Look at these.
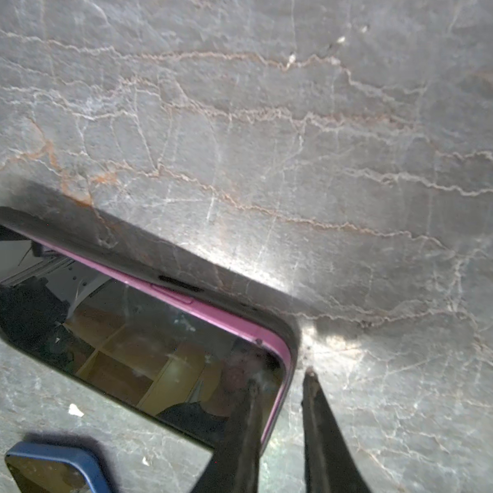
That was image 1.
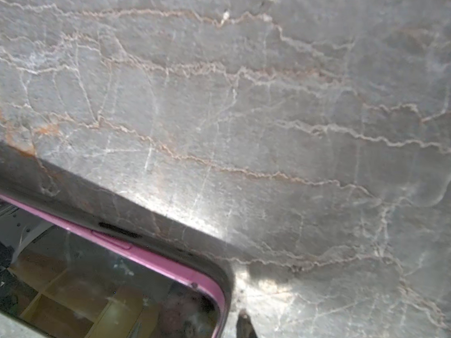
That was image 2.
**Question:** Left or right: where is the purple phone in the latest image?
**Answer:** left

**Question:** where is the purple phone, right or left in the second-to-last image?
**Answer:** left

